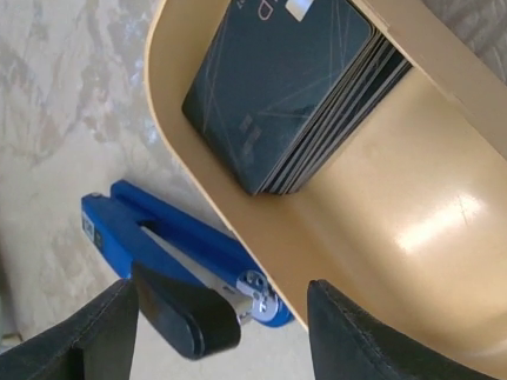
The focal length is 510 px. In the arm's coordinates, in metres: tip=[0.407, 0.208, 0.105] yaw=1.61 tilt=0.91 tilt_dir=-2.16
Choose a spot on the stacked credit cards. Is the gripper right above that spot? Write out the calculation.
Stacked credit cards: at (295, 66)
Spot straight below the gripper: (382, 215)
Error right in the picture ≈ -0.023 m
Error up in the picture ≈ 0.058 m
Picture right, in the arm's axes = (cos(yaw), sin(yaw)) = (cos(1.61), sin(1.61)) = (-0.039, 0.999)
Picture up, in the arm's axes = (-sin(yaw), cos(yaw)) = (-0.999, -0.039)
Move = error right * picture right + error up * picture up = -0.023 * (-0.039, 0.999) + 0.058 * (-0.999, -0.039) = (-0.057, -0.025) m
Target = tip + move = (0.407, 0.208) + (-0.057, -0.025) = (0.350, 0.183) m
Distance to move = sqrt((-0.057)^2 + (-0.025)^2) = 0.062 m
Lined up (within 0.02 m)? 0.062 >= 0.02, so no
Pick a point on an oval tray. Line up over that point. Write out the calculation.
Oval tray: at (448, 219)
Spot straight below the gripper: (382, 215)
Error right in the picture ≈ 0.026 m
Error up in the picture ≈ 0.006 m
Picture right, in the arm's axes = (cos(yaw), sin(yaw)) = (cos(1.61), sin(1.61)) = (-0.039, 0.999)
Picture up, in the arm's axes = (-sin(yaw), cos(yaw)) = (-0.999, -0.039)
Move = error right * picture right + error up * picture up = 0.026 * (-0.039, 0.999) + 0.006 * (-0.999, -0.039) = (-0.007, 0.026) m
Target = tip + move = (0.407, 0.208) + (-0.007, 0.026) = (0.400, 0.234) m
Distance to move = sqrt((-0.007)^2 + 0.026^2) = 0.027 m
Lined up before moving (within 0.02 m)? 0.027 >= 0.02, so no
